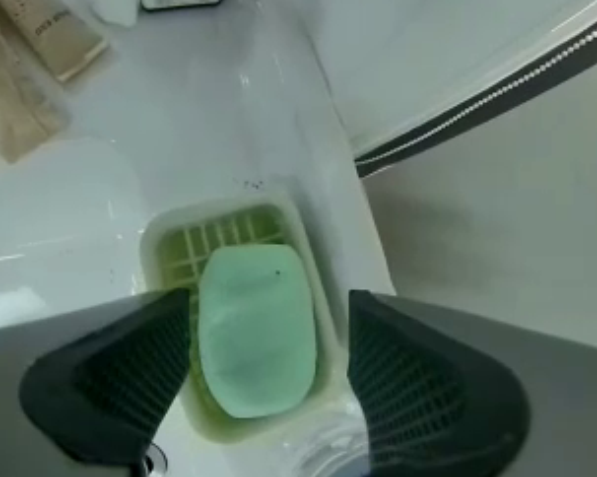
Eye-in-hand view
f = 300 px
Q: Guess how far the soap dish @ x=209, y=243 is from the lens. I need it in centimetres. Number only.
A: 16
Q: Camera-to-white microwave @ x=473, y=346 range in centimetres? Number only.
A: not in this picture
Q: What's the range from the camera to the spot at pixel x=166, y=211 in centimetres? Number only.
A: 18
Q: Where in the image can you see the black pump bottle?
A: not visible
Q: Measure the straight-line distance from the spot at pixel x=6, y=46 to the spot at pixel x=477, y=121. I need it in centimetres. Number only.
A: 43
